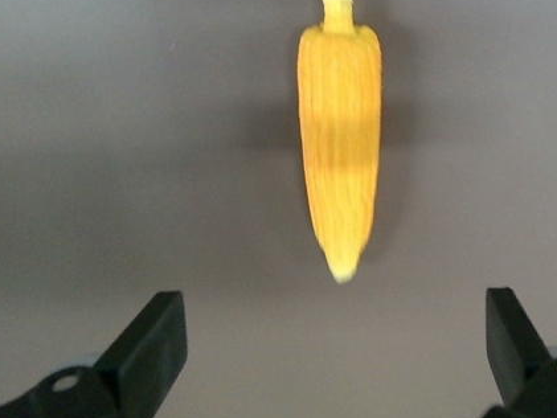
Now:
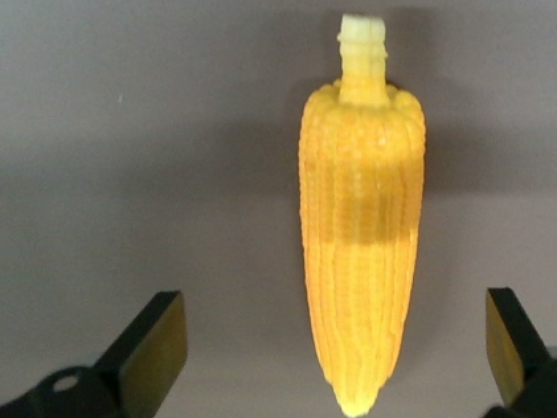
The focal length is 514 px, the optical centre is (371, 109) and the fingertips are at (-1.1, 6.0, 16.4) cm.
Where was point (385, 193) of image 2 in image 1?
[354, 89]
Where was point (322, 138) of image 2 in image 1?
[311, 55]
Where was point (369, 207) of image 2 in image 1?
[344, 100]
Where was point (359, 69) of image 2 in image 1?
[334, 10]
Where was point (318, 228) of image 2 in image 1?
[310, 117]
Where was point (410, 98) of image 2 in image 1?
[369, 31]
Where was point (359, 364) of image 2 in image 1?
[342, 224]
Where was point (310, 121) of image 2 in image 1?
[304, 45]
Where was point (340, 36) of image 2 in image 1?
out of view
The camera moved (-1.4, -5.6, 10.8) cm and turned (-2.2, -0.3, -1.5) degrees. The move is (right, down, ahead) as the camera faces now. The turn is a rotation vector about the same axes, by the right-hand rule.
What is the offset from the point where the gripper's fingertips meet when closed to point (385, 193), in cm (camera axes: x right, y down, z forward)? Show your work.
Match in image 1: (354, 89)
Lens distortion: small
Corrected for the turn = (354, 89) rotated by (2.2, 0.3, 1.5) degrees = (357, 69)
Parallax in y = 69 − 193 = -124 px
Pixels from centre = 69 − 109 = -40 px
Depth = (focal length × move down − pixels from centre × move ahead) ÷ parallax = (514 × (-5.6) − (-40) × 10.8) ÷ (-124) = (-2878.4 − (-432)) ÷ (-124) = -2446.4 ÷ (-124) = 19.7 cm
Right of the camera = (x − centre x) × depth ÷ focal length = (385 − 371) × 19.7 ÷ 514 = 0.5 cm
Down from the camera = (y − centre y) × depth ÷ focal length = (193 − 109) × 19.7 ÷ 514 = 3.2 cm
From the fingertips = (right, down, depth) − fingertips = (0.5, 3.2, 19.7) − (-1.1, 6.0, 16.4) = (1.6, -2.8, 3.3) cm
Would closing now pinch that exact spot? no
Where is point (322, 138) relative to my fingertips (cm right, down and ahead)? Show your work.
Match in image 1: (311, 55)
Lens distortion: small
Corrected for the turn = (311, 55) rotated by (2.2, 0.3, 1.5) degrees = (315, 33)
Parallax in y = 33 − 138 = -105 px
Pixels from centre = 33 − 109 = -76 px
Depth = (focal length × move down − pixels from centre × move ahead) ÷ parallax = (514 × (-5.6) − (-76) × 10.8) ÷ (-105) = (-2878.4 − (-820.8)) ÷ (-105) = -2057.6 ÷ (-105) = 19.6 cm
Right of the camera = (x − centre x) × depth ÷ focal length = (322 − 371) × 19.6 ÷ 514 = -1.9 cm
Down from the camera = (y − centre y) × depth ÷ focal length = (138 − 109) × 19.6 ÷ 514 = 1.1 cm
From the fingertips = (right, down, depth) − fingertips = (-1.9, 1.1, 19.6) − (-1.1, 6.0, 16.4) = (-0.8, -4.9, 3.2) cm
Would closing now pinch that exact spot? no
